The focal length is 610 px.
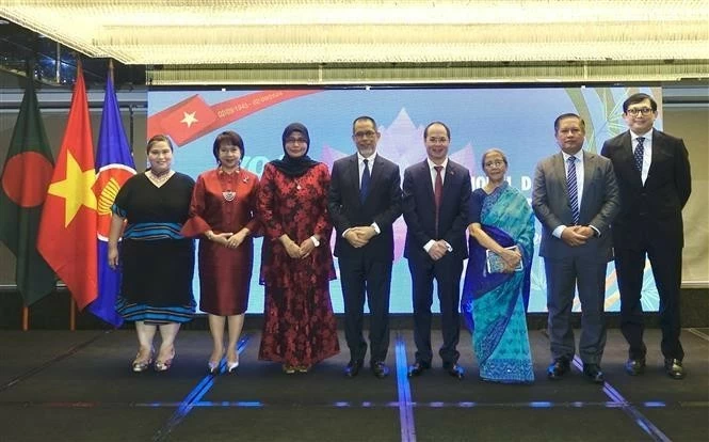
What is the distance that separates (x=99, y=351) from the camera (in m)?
4.16

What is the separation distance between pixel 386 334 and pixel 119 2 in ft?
7.32

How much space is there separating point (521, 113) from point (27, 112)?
3.74m

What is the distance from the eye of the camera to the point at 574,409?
284 cm

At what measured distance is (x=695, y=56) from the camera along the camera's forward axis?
409 cm

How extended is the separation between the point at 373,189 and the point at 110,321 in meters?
2.16

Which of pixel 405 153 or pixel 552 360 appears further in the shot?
pixel 405 153

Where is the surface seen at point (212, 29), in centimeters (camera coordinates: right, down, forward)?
(-83, -112, 358)

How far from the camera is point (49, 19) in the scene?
3.22 m

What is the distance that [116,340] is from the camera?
457cm

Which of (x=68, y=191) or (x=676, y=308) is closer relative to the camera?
(x=676, y=308)

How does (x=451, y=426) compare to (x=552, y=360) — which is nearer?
(x=451, y=426)

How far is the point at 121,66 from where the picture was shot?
4898 millimetres

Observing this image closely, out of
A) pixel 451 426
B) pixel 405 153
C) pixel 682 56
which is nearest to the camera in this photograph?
pixel 451 426

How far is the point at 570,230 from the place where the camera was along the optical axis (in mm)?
3246

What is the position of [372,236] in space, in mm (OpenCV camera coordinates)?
(101, 86, 3389)

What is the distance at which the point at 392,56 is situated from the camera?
4023 mm

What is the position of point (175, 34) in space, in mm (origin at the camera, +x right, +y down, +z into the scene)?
(-1062, -1103, 3619)

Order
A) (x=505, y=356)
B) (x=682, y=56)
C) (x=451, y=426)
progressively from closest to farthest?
(x=451, y=426)
(x=505, y=356)
(x=682, y=56)

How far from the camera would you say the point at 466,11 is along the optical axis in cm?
316

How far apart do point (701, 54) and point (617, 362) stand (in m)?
2.12

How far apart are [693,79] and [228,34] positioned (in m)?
3.70

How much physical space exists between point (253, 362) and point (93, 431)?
1.31m
